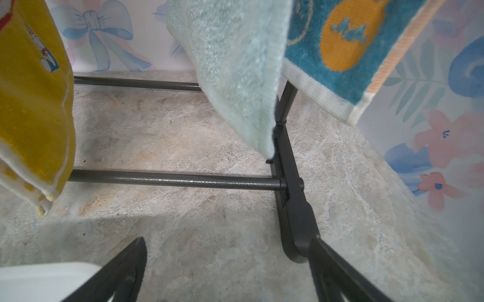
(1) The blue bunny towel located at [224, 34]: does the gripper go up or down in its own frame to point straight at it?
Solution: up
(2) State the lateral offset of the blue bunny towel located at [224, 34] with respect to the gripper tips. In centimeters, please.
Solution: 0.5 to the left
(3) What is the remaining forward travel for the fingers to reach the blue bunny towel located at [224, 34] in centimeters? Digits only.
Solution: 5.5
